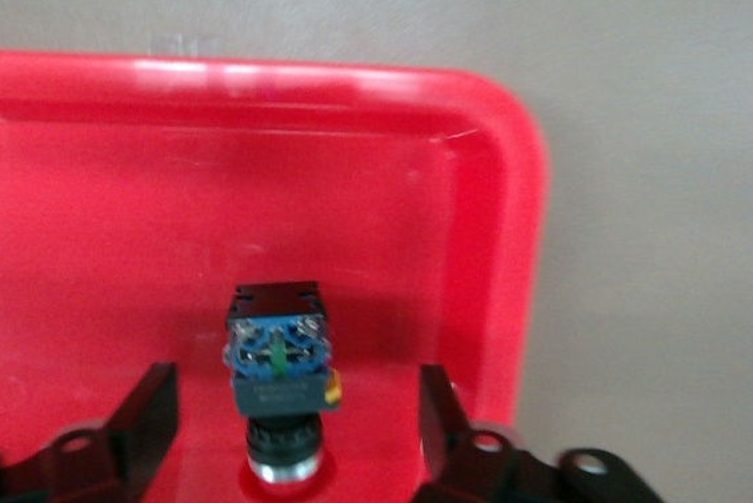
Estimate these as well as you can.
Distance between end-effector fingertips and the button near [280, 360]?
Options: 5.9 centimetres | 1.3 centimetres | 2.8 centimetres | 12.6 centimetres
1.3 centimetres
